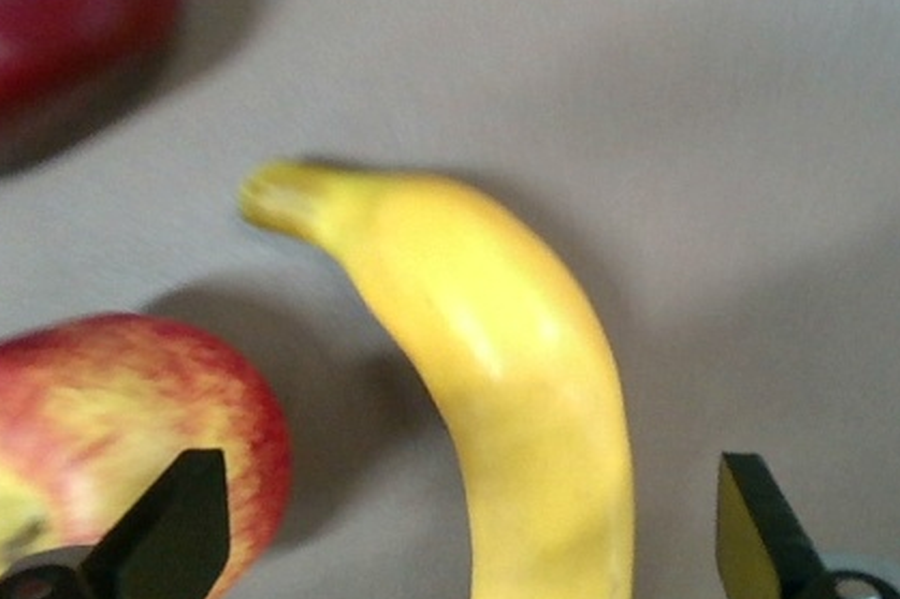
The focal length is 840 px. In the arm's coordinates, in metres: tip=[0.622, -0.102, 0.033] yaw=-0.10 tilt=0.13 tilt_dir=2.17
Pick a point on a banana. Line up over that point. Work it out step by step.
Banana: pixel (507, 393)
Going straight down, the gripper lands at: (475, 492)
Offset right in the picture ≈ 0.007 m
Offset up in the picture ≈ 0.021 m
Picture right, in the arm's axes = (cos(yaw), sin(yaw)) = (cos(-0.10), sin(-0.10)) = (0.995, -0.100)
Picture up, in the arm's axes = (-sin(yaw), cos(yaw)) = (0.100, 0.995)
Move = offset right × picture right + offset up × picture up = 0.007 × (0.995, -0.100) + 0.021 × (0.100, 0.995) = (0.009, 0.020) m
New position = tip + move = (0.622, -0.102) + (0.009, 0.020) = (0.631, -0.082) m
Distance to move = √(0.009² + 0.020²) = 0.022 m
Lined up before the move (within 0.02 m)? 0.022 ≥ 0.02, so no
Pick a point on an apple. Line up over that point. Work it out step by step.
Apple: pixel (56, 445)
Going straight down, the gripper lands at: (475, 492)
Offset right in the picture ≈ -0.069 m
Offset up in the picture ≈ 0.017 m
Picture right, in the arm's axes = (cos(yaw), sin(yaw)) = (cos(-0.10), sin(-0.10)) = (0.995, -0.100)
Picture up, in the arm's axes = (-sin(yaw), cos(yaw)) = (0.100, 0.995)
Move = offset right × picture right + offset up × picture up = -0.069 × (0.995, -0.100) + 0.017 × (0.100, 0.995) = (-0.067, 0.024) m
New position = tip + move = (0.622, -0.102) + (-0.067, 0.024) = (0.555, -0.078) m
Distance to move = √((-0.067)² + 0.024²) = 0.071 m
Lined up before the move (within 0.02 m)? 0.071 ≥ 0.02, so no
